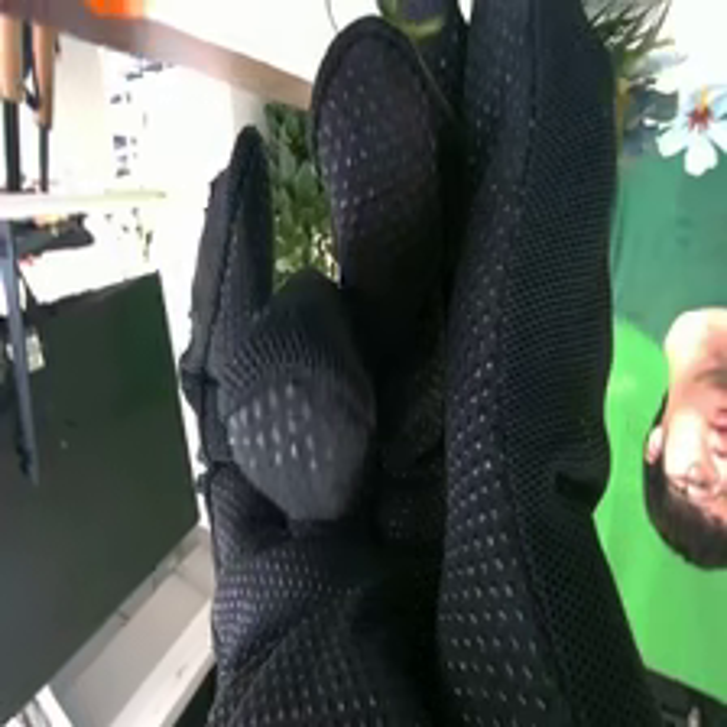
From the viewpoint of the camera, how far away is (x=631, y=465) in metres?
1.114

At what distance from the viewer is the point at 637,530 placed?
1151 mm

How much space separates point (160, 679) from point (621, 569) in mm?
2194

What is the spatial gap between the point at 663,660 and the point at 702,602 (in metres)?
0.167

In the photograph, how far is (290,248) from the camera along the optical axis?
2.344 meters

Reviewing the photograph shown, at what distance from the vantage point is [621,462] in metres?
1.122

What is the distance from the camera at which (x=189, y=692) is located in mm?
1973

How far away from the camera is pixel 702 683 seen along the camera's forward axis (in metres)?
1.171

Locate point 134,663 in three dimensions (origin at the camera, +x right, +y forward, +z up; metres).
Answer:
(-1.298, 2.026, -0.953)

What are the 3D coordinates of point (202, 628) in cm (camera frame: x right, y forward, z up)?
(-95.9, 212.3, -87.8)

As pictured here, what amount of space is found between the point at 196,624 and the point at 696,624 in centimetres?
229.6

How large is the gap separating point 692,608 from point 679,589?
5.1 cm

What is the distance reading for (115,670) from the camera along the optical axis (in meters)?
2.010

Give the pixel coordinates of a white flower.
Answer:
[699,131]

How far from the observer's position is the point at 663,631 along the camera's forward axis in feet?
3.892
